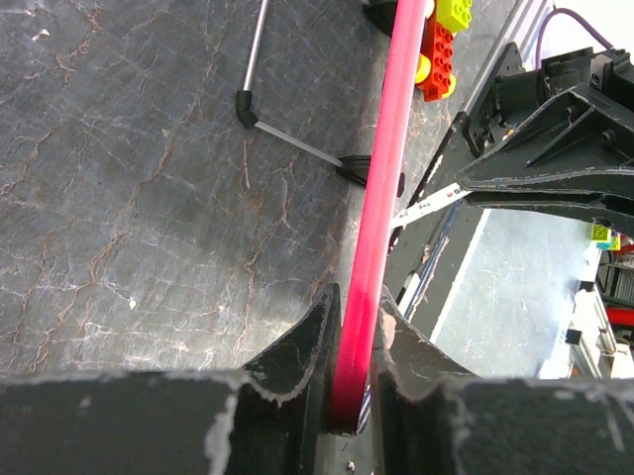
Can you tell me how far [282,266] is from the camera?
33.6 centimetres

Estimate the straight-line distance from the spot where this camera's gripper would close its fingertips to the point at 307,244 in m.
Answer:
0.205

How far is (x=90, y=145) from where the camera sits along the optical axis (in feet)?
0.820

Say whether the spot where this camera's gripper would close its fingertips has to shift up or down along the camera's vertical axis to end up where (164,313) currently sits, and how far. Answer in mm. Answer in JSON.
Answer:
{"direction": "down", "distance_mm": 29}

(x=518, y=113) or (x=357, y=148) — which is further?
(x=518, y=113)

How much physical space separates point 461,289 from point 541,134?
0.297m

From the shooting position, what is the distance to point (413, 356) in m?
0.085

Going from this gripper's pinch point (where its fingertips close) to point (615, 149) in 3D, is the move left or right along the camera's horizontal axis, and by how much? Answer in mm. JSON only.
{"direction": "right", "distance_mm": 144}

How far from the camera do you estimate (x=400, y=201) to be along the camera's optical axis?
431 mm

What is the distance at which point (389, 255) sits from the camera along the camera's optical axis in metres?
0.420

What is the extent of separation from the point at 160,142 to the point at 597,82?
25.6 cm

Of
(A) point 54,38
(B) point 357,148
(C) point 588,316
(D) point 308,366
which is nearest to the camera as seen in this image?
(D) point 308,366

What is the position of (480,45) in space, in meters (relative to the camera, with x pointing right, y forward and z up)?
(0.213, 0.535, 0.250)

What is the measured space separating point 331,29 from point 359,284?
0.325 m

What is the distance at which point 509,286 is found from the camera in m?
0.594

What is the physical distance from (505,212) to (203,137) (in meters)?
0.451

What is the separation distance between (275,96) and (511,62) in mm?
413

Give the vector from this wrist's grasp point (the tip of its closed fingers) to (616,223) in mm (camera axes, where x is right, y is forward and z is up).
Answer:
(147, 64, 27)

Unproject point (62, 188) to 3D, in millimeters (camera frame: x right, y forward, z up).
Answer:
(-135, 242, 26)

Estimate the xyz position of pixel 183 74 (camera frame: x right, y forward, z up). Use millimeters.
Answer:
(-84, 283, 104)

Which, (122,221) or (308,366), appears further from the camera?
(122,221)

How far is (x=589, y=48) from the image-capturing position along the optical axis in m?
0.437

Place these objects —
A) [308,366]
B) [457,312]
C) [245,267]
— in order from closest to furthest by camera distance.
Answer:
[308,366] < [245,267] < [457,312]

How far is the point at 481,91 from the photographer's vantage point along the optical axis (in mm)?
530

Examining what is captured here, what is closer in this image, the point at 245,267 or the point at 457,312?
the point at 245,267

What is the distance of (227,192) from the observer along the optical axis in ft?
0.999

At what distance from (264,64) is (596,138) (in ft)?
0.753
